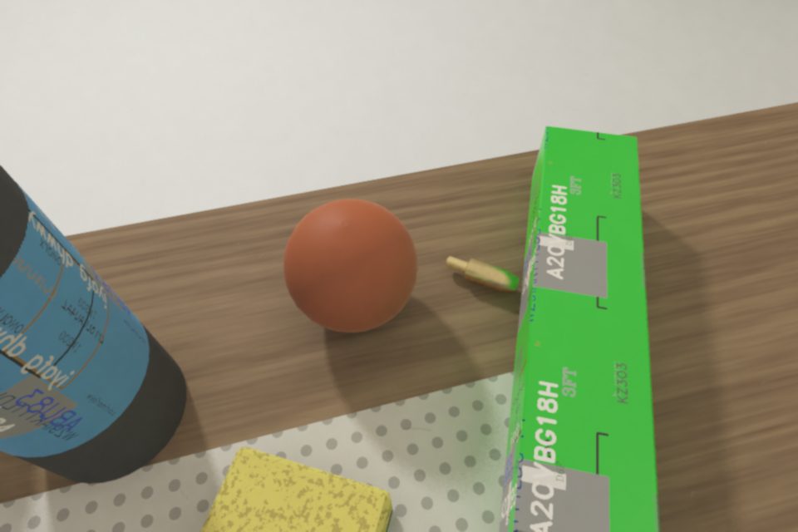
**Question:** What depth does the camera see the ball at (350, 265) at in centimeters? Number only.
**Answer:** 20.2

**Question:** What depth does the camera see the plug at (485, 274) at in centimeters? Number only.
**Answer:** 24.9

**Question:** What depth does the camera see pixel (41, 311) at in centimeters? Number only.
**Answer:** 13.8

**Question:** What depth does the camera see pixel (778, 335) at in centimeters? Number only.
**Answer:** 24.0

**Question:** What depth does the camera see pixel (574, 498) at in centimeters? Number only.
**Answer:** 16.9

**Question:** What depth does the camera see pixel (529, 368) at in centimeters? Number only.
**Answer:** 19.3

